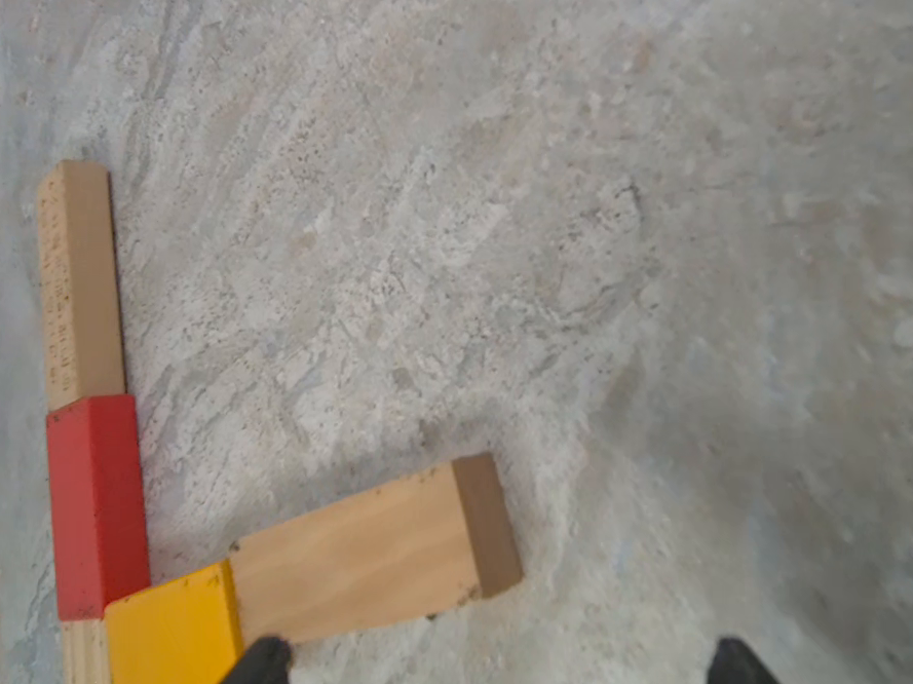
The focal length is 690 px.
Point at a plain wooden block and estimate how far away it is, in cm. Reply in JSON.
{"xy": [407, 551], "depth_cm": 13.6}
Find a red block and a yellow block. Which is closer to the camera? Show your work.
Red block: at (91, 430), depth ≈ 20.9 cm
Yellow block: at (174, 628), depth ≈ 17.7 cm
Depths: 17.7 < 20.9
Answer: yellow block
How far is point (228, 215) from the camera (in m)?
0.201
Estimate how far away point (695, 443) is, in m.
0.118
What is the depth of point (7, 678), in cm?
26.7
